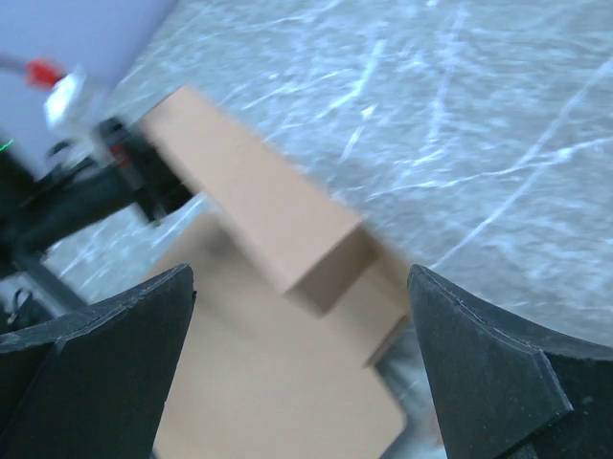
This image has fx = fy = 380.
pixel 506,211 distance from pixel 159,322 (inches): 15.0
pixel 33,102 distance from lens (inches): 25.4
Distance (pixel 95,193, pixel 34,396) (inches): 12.9
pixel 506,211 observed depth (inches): 15.6
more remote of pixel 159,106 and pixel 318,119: pixel 318,119
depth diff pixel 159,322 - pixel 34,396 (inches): 2.0
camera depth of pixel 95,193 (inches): 13.7
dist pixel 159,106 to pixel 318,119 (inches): 9.2
